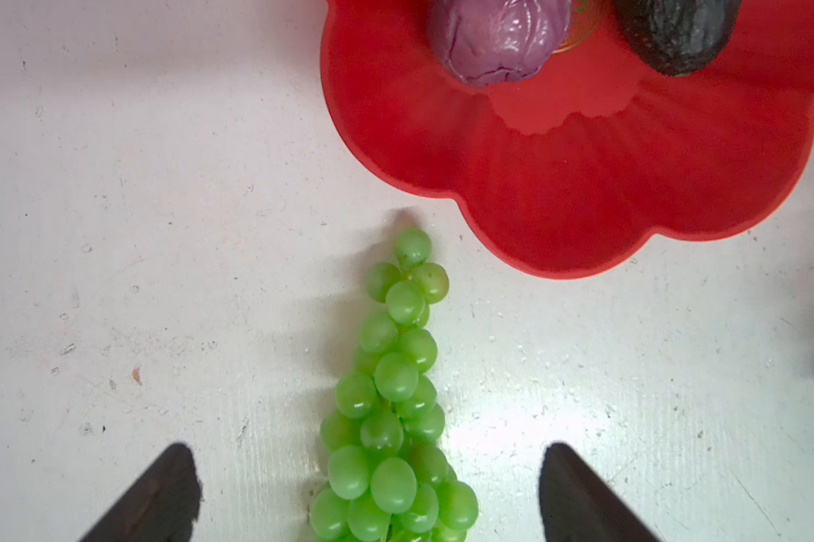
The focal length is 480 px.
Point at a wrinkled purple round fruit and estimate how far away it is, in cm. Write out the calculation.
Location: (500, 8)
Edge pixels: (427, 30), (571, 5)
Apparent span = √((571 - 427)² + (30 - 5)²) = 146 px
Physical span ≈ 5.8 cm
Distance from the camera = focal length × physical span / apparent span = 480 × 5.8 / 146 = 19.1 cm
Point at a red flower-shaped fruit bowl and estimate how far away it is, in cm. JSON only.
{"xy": [595, 156], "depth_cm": 23.8}
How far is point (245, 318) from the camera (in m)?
0.243
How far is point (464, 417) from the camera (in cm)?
25.4
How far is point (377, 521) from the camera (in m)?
0.194
